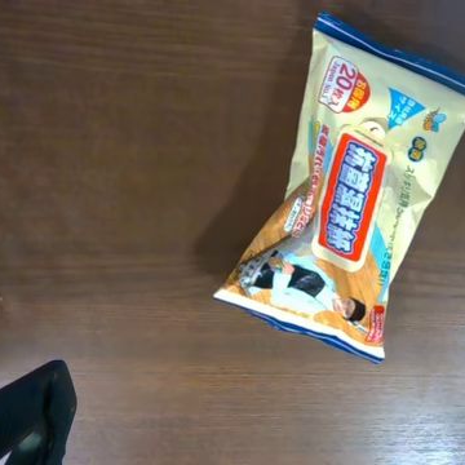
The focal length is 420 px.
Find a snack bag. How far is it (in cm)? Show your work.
Pixel: (389, 105)
Opposite edges: (295, 331), (402, 54)
Size in the image = sqrt((402 - 295)^2 + (331 - 54)^2) = 297 px
True size ≈ 21.8 cm
Depth = focal length * true size / size in the image = 420 * 21.8 / 297 = 30.8 cm
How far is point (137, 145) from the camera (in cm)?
31.6
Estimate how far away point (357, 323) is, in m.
0.298
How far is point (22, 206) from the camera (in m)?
0.313
